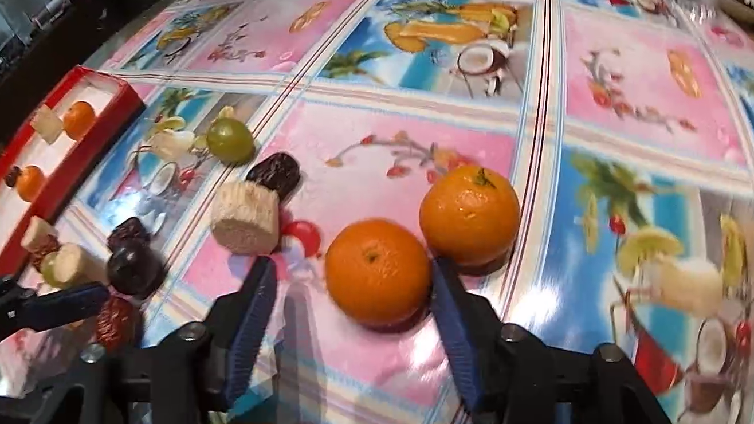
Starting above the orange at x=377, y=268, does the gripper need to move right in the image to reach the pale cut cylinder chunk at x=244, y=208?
no
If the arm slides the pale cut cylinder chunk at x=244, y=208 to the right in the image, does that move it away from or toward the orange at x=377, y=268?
toward
